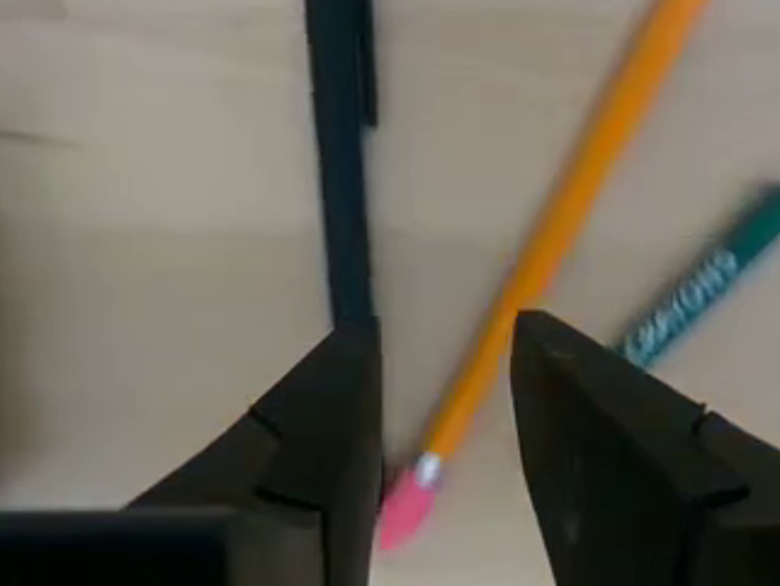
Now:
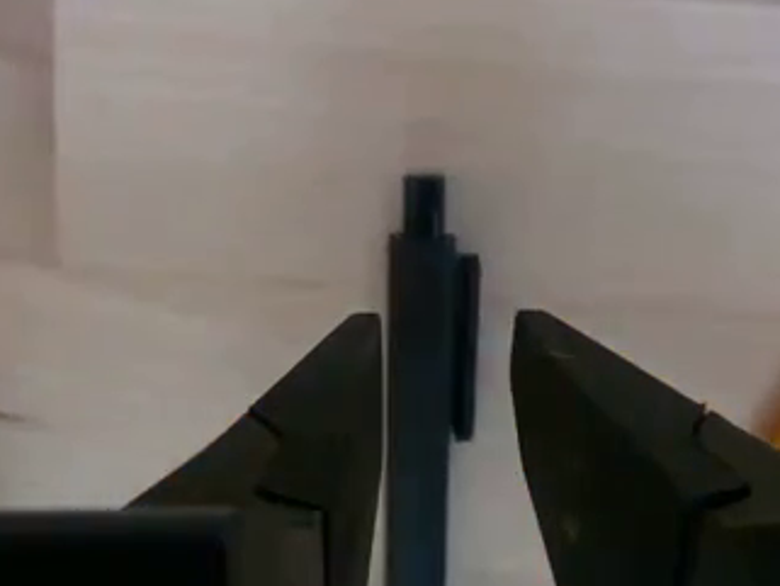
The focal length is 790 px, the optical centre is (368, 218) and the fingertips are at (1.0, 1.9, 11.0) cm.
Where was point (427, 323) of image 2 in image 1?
[335, 35]
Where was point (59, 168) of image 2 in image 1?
out of view
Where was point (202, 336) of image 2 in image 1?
[182, 64]
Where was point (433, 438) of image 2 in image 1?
[349, 134]
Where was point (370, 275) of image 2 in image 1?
[293, 4]
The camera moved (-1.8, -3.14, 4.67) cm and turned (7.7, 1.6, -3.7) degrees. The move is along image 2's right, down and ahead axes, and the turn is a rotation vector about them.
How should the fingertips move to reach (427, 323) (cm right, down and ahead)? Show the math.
In image 1: (335, 35)
Lens distortion: small
With the camera's turn undone = (335, 35) rotated by (-7.7, -1.6, 3.7) degrees = (322, 141)
Shift in y = 141 - 323 = -182 px
Pixels from centre = 141 - 218 = -77 px
Depth = (focal length * move down - pixels from centre * move ahead) / shift = (790 * (-3.14) - (-77) * 4.67) / (-182) = (-2480.6 - (-359.59)) / (-182) = -2121.01 / (-182) = 11.7 cm
Right of the camera = (x - centre x) * depth / focal length = (427 - 368) * 11.7 / 790 = 0.9 cm
Down from the camera = (y - centre y) * depth / focal length = (323 - 218) * 11.7 / 790 = 1.6 cm
Offset = (right, down, depth) - fingertips = (0.9, 1.6, 11.7) - (1.0, 1.9, 11.0) = (-0.1, -0.3, 0.7) cm
Between the fingers? maybe
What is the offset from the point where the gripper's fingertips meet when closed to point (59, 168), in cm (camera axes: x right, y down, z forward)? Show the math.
In image 1: out of view, so can't triangulate
Depth ≈ 11.9 cm
Right of the camera = (x - centre x) * depth / focal length = (59 - 368) * 11.9 / 790 = -4.7 cm
Down from the camera = (y - centre y) * depth / focal length = (168 - 218) * 11.9 / 790 = -0.8 cm
Offset = (right, down, depth) - fingertips = (-4.7, -0.8, 11.9) - (1.0, 1.9, 11.0) = (-5.7, -2.7, 0.9) cm
Between the fingers? no
